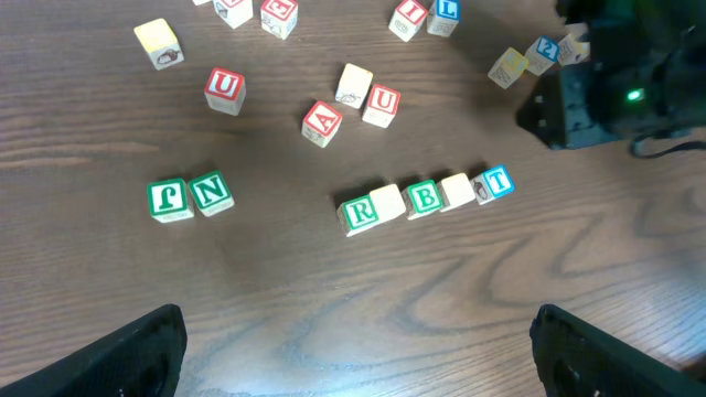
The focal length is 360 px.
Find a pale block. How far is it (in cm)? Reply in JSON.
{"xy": [356, 77], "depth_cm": 37.6}
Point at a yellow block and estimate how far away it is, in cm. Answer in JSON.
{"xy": [156, 34], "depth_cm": 34.2}
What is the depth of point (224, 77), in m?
0.34
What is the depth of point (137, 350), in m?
0.08
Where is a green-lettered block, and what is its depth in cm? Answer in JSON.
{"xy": [210, 189], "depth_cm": 31.7}
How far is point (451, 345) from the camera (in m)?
0.36
